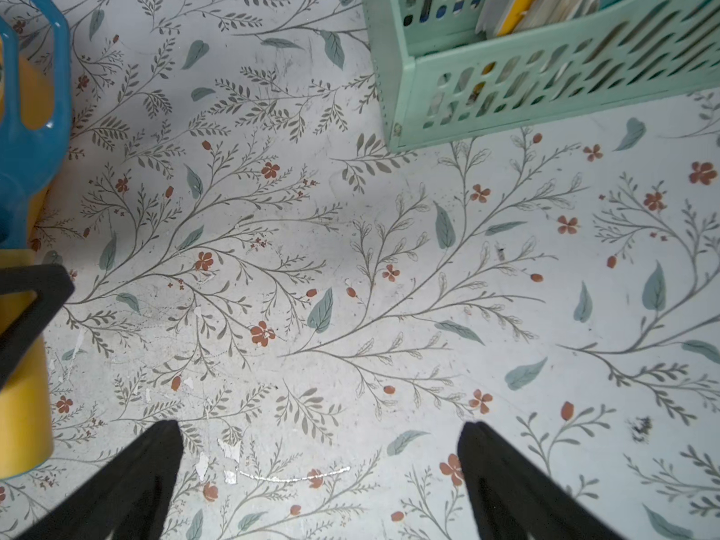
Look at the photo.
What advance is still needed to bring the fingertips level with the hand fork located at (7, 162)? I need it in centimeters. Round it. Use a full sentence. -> The fingertips would draw even with the hand fork located at (7, 162) after a forward move of 10 cm.
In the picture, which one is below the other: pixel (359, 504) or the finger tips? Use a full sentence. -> In the picture, pixel (359, 504) is below the finger tips.
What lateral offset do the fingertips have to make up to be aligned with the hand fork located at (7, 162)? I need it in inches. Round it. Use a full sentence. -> The sideways correction needed to align the end effector with the hand fork located at (7, 162) is 6 in to the left.
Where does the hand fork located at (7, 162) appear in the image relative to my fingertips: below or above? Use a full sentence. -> The hand fork located at (7, 162) appears above the fingertips in the image.
